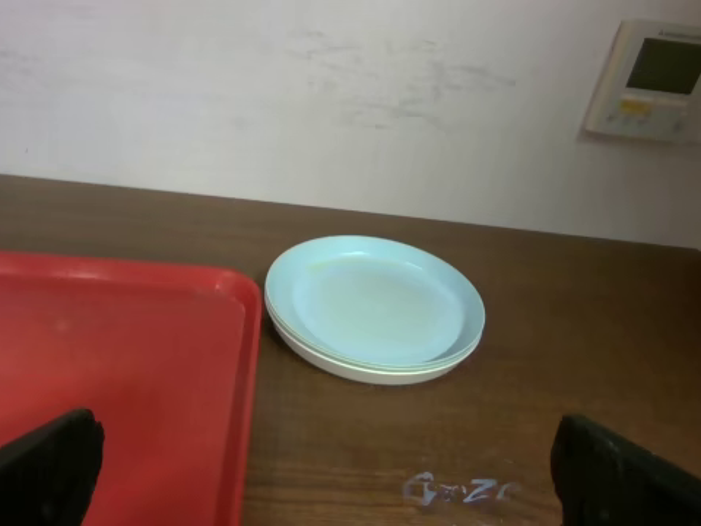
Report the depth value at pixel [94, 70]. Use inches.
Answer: 21 inches
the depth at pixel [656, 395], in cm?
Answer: 40 centimetres
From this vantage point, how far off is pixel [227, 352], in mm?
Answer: 355 millimetres
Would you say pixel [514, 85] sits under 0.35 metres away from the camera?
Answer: No
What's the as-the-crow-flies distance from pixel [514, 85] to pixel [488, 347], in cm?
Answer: 33 centimetres
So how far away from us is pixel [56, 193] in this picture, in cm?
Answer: 55 centimetres
